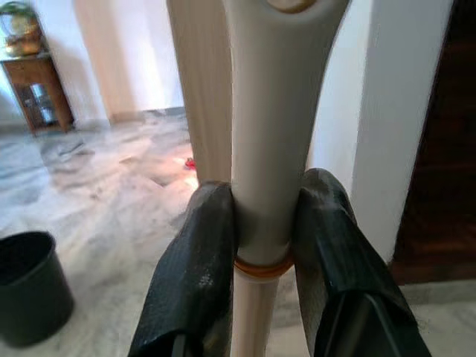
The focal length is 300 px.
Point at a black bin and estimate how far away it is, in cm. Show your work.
Location: (30, 298)
Edges: (37, 231), (37, 343)
Size in the image = 343 - 231 = 112 px
Actual size ≈ 32.4 cm
Distance = focal length × actual size / size in the image = 300 × 32.4 / 112 = 86.8 cm
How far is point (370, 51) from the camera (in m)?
0.556
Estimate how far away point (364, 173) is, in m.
0.681
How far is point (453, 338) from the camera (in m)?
0.816
